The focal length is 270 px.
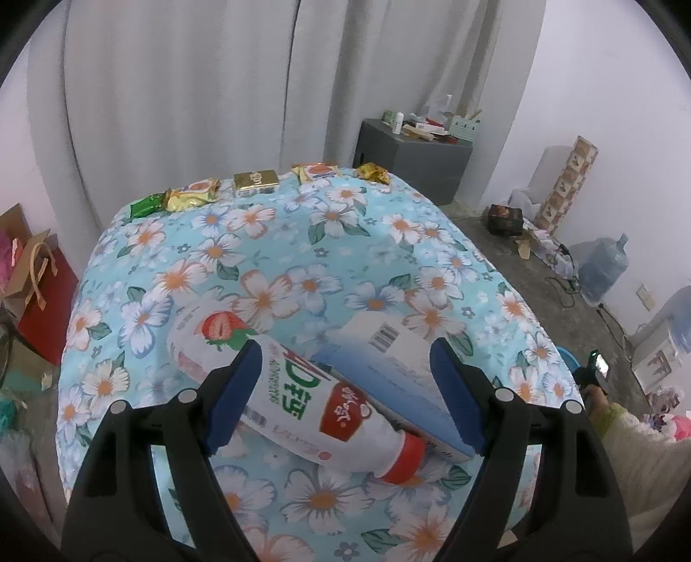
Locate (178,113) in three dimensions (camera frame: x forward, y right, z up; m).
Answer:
(0.679, -0.610, 0.583)

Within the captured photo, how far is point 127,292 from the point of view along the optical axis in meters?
0.220

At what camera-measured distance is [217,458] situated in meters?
0.143

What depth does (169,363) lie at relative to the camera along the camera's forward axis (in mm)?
185

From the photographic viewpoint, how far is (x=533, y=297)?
1.066 metres

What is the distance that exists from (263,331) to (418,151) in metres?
1.119

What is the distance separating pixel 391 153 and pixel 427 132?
25.1 cm

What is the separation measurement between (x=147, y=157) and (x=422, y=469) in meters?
1.160

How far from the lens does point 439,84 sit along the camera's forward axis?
45.51 inches

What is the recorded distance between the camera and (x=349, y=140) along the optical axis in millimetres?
1120

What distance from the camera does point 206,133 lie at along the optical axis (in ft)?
2.608

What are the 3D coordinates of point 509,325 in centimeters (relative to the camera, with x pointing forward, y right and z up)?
(27.9, 20.0, -6.2)

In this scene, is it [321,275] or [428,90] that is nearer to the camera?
[321,275]

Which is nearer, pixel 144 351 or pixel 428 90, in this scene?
pixel 144 351

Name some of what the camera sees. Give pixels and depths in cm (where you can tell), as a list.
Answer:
- floral-clothed table (302, 242): 32.0 cm
- red cap (404, 459): 13.8 cm
- grey cabinet (415, 164): 114.0 cm
- water jug (605, 268)

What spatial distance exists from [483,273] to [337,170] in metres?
0.317

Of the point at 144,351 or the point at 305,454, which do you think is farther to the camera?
the point at 144,351

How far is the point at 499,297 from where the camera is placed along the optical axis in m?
0.311
